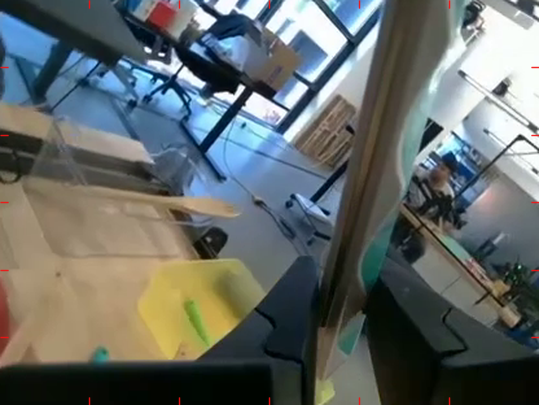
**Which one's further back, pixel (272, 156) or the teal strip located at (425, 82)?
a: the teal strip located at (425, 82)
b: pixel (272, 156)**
b: pixel (272, 156)

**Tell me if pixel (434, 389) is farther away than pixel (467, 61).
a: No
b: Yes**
a: No

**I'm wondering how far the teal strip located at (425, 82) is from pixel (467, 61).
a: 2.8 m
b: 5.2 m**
b: 5.2 m

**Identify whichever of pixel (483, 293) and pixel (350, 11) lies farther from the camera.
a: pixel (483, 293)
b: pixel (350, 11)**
b: pixel (350, 11)

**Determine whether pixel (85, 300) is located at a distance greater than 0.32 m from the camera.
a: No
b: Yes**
b: Yes

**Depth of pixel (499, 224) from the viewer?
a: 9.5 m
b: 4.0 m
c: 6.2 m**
b: 4.0 m

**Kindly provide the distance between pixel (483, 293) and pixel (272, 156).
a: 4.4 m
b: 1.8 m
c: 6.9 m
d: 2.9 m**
d: 2.9 m

